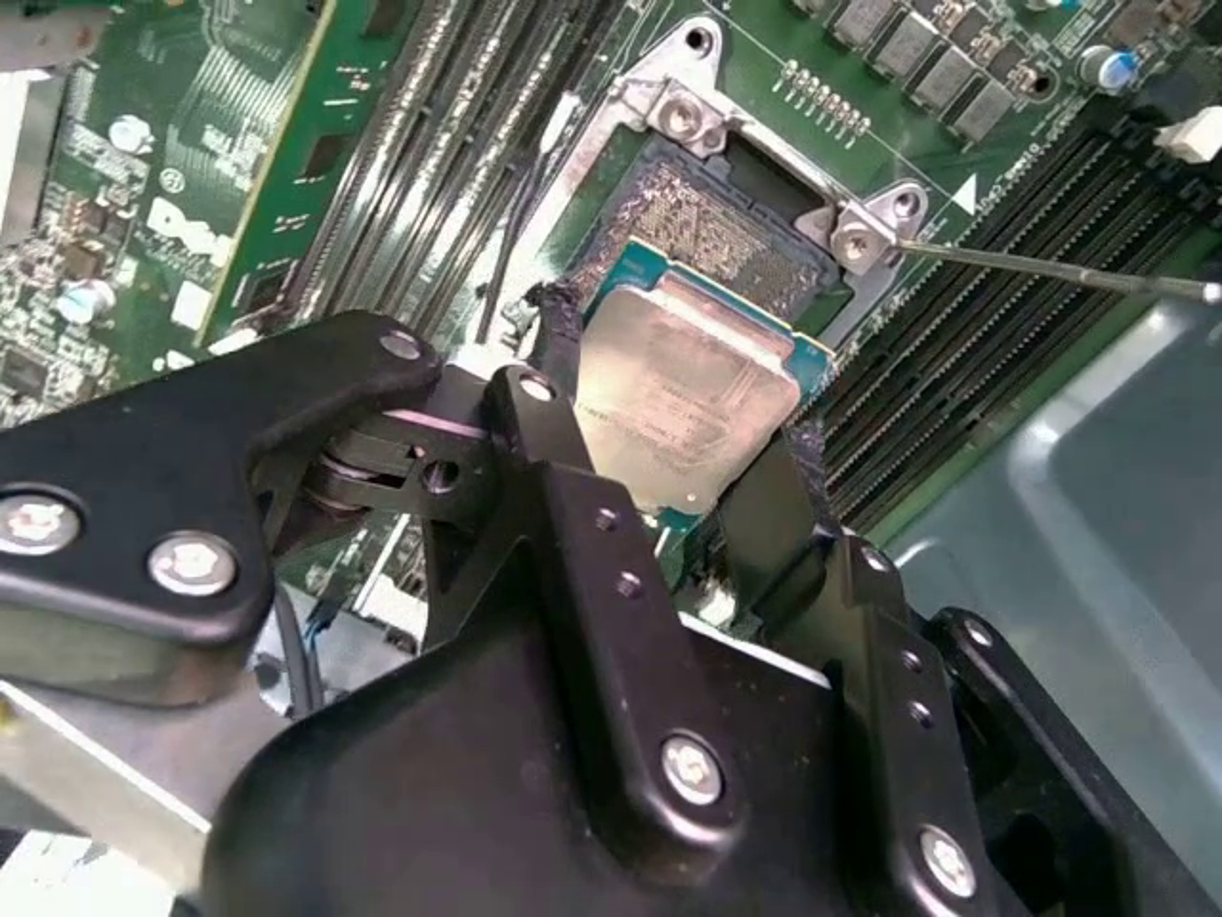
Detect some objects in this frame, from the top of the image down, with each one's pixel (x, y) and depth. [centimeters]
1. green motherboard: [220, 176]; 16.9 cm
2. metal CPU socket: [682, 386]; 14.4 cm

